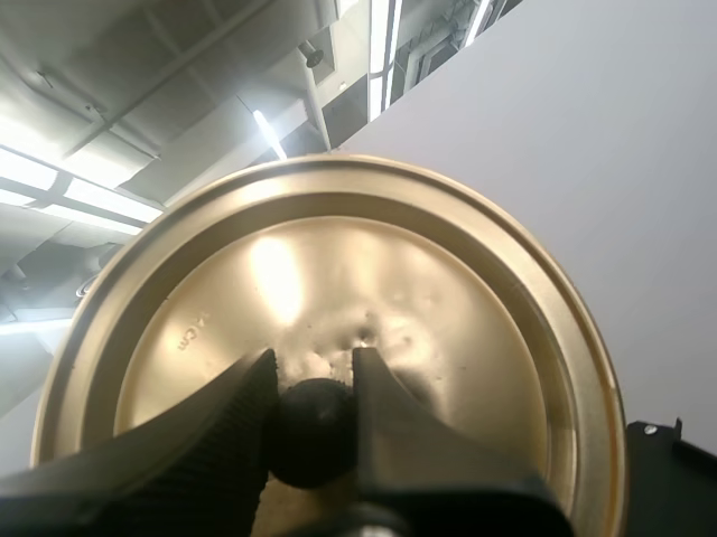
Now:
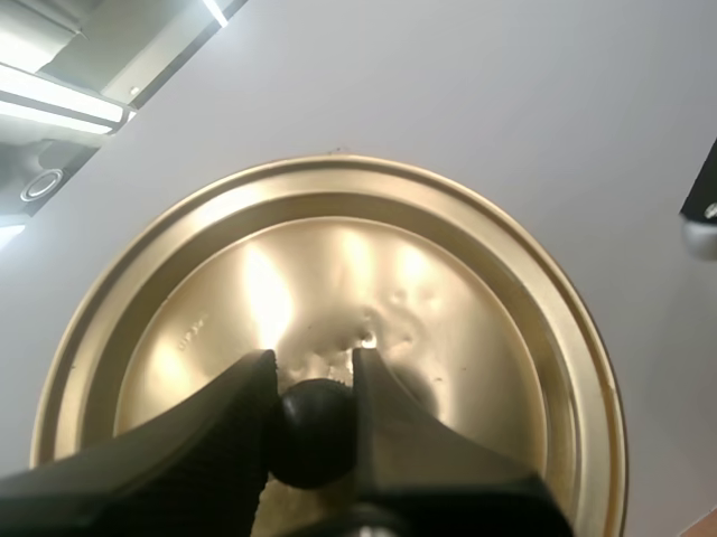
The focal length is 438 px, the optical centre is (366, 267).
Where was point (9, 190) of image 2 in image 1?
[66, 286]
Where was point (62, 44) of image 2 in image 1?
[141, 166]
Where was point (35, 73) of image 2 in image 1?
[114, 189]
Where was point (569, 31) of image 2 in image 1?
[597, 196]
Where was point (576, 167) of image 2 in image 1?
[612, 315]
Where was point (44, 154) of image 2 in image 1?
[104, 256]
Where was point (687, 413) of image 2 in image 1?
out of view
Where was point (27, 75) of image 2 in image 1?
[108, 191]
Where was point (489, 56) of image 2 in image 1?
[524, 214]
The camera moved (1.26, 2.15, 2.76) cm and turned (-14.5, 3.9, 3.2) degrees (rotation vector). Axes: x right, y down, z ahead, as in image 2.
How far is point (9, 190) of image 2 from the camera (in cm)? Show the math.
Same point in image 1: (66, 286)
Lens distortion: small
Without the rotation = (66, 286) rotated by (14.5, -3.9, -3.2) degrees = (13, 191)
Shift in x = 13 - 9 = 4 px, too small to triangulate
Depth ≈ 279.0 cm
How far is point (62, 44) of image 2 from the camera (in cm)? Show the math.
Same point in image 1: (141, 166)
Lens distortion: small
Without the rotation = (141, 166) rotated by (14.5, -3.9, -3.2) degrees = (68, 48)
Shift in x = 68 - 62 = 6 px, too small to triangulate
Depth ≈ 222.8 cm
